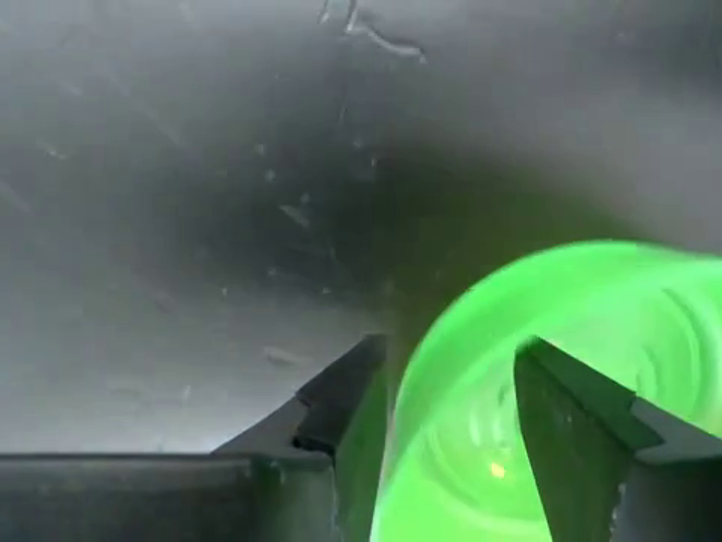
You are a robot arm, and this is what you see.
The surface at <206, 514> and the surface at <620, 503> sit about 0.052 m from each other.
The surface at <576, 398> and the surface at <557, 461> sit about 0.014 m from each other.
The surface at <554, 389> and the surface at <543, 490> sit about 0.020 m from each other.
